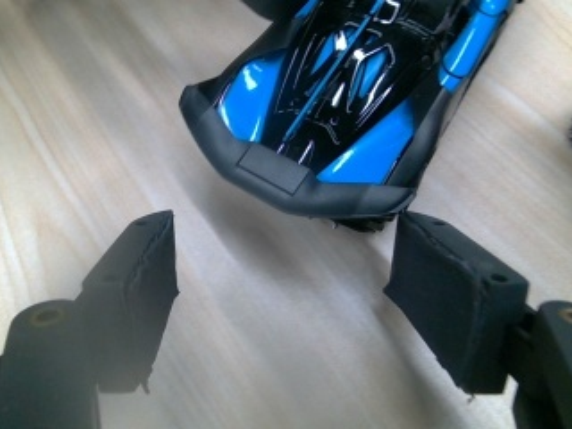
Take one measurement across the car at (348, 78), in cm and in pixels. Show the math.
Real size ≈ 5.8 cm
Opposite edges: (263, 33), (445, 130)
Apparent size = sqrt((445 - 263)^2 + (130 - 33)^2) = 206 px
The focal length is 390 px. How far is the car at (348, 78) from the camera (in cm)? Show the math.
Depth = focal length * real size / apparent size = 390 * 5.8 / 206 = 11.0 cm
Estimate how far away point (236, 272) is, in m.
0.124
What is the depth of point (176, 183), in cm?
13.9
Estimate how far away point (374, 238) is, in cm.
12.1
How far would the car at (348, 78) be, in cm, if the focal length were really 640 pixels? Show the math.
Depth = focal length * real size / apparent size = 640 * 5.8 / 206 = 18.0 cm
